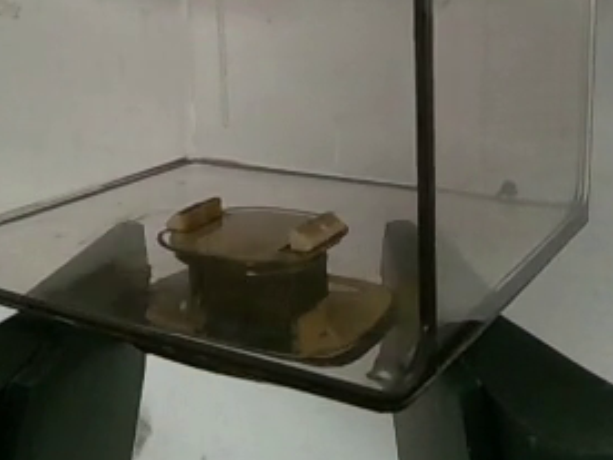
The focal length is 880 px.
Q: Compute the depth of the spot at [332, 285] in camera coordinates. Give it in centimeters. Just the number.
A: 11.2
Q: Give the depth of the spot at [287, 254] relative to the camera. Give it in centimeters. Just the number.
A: 11.8
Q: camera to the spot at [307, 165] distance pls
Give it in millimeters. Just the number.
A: 261
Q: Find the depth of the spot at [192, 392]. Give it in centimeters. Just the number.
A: 30.7
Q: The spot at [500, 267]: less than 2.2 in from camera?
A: no
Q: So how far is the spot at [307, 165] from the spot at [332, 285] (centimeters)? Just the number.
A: 15.1
